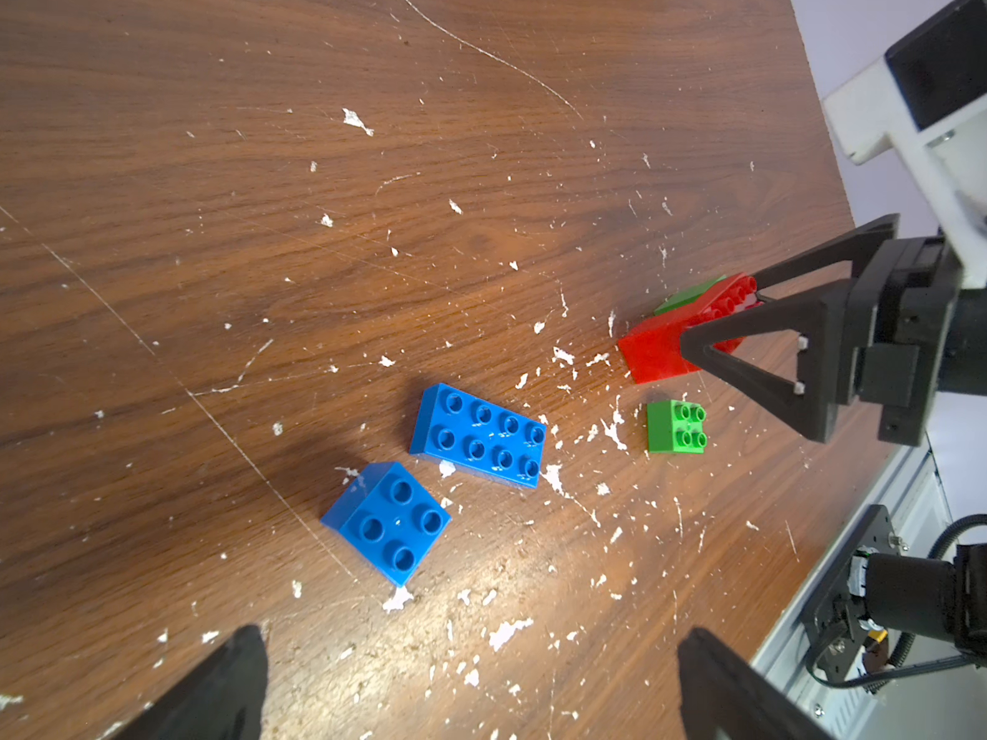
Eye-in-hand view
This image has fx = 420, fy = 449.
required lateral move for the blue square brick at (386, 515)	left
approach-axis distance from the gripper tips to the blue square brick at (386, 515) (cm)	5.4
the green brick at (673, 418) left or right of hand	right
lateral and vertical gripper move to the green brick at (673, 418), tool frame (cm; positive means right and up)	13.4, -5.6
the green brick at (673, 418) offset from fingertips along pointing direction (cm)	17.2
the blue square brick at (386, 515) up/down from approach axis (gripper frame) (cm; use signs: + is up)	-2.2
